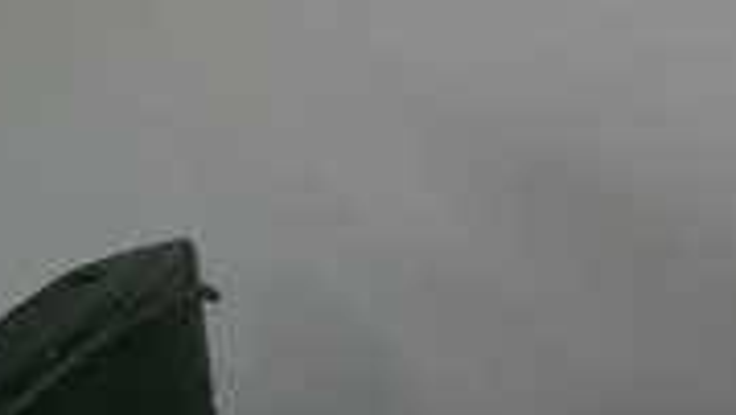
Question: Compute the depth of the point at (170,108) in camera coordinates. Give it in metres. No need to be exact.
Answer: It's roughly 0.16 metres from the lens.

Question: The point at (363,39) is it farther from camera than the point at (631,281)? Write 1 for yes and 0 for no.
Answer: 1

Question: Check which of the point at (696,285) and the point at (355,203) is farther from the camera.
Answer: the point at (355,203)

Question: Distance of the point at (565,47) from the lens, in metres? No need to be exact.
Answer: It's roughly 0.15 metres from the lens.

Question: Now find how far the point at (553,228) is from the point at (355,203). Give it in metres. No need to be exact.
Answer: About 0.03 metres.

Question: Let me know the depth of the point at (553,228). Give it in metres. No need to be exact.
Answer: Its depth is about 0.13 metres.

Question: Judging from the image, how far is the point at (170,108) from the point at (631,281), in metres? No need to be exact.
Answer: Best guess: 0.09 metres.

